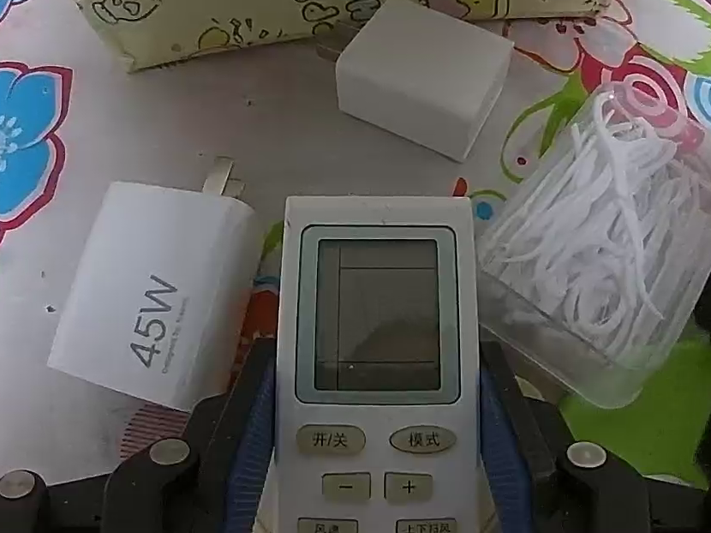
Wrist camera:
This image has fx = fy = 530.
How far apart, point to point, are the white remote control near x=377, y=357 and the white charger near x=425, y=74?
about 8.6 centimetres
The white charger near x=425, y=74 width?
about 4.8 centimetres
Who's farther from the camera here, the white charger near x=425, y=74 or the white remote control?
the white charger
